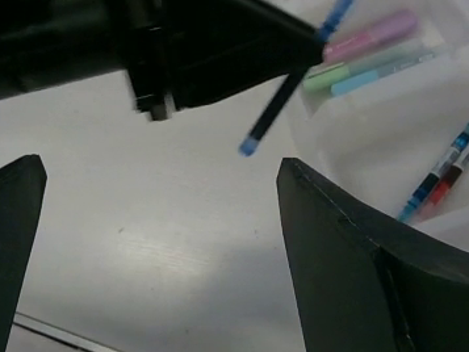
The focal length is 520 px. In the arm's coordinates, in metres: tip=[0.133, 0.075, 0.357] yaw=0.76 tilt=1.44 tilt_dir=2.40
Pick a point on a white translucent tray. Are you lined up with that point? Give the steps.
White translucent tray: at (375, 138)
Where the gripper would land if lowered straight down: (345, 328)
Gap right in the picture ≈ 0.052 m
Gap up in the picture ≈ 0.152 m
Picture right, in the arm's axes = (cos(yaw), sin(yaw)) = (cos(0.76), sin(0.76)) = (0.725, 0.689)
Picture up, in the arm's axes = (-sin(yaw), cos(yaw)) = (-0.689, 0.725)
Move = gap right × picture right + gap up × picture up = 0.052 × (0.725, 0.689) + 0.152 × (-0.689, 0.725) = (-0.067, 0.146) m
Goal = tip + move = (0.133, 0.075) + (-0.067, 0.146) = (0.066, 0.221) m
Distance to move = √((-0.067)² + 0.146²) = 0.161 m
Lined up (within 0.02 m)? 0.161 ≥ 0.02, so no
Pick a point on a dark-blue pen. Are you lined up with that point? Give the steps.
Dark-blue pen: at (463, 138)
Where the gripper would land if lowered straight down: (345, 328)
Gap right in the picture ≈ 0.123 m
Gap up in the picture ≈ 0.145 m
Picture right, in the arm's axes = (cos(yaw), sin(yaw)) = (cos(0.76), sin(0.76)) = (0.725, 0.689)
Picture up, in the arm's axes = (-sin(yaw), cos(yaw)) = (-0.689, 0.725)
Move = gap right × picture right + gap up × picture up = 0.123 × (0.725, 0.689) + 0.145 × (-0.689, 0.725) = (-0.011, 0.190) m
Goal = tip + move = (0.133, 0.075) + (-0.011, 0.190) = (0.122, 0.265) m
Distance to move = √((-0.011)² + 0.190²) = 0.190 m
Lined up (within 0.02 m)? 0.190 ≥ 0.02, so no
